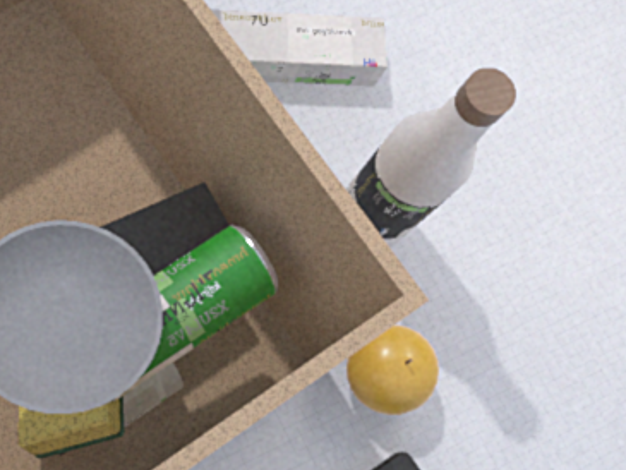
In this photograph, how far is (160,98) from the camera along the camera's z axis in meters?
0.673

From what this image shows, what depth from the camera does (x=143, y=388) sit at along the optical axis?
64.3 centimetres

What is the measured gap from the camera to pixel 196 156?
678 mm

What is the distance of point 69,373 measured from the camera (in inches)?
21.20

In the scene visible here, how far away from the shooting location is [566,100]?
33.68 inches

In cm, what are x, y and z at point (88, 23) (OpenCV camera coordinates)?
(-17.5, -16.6, 71.4)

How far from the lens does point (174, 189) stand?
74.0cm

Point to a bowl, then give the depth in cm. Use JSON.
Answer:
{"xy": [60, 316], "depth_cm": 55.1}

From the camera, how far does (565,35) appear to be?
2.873 feet

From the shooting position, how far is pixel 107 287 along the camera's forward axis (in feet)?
1.848

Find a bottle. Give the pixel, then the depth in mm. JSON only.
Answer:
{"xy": [429, 155], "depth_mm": 615}
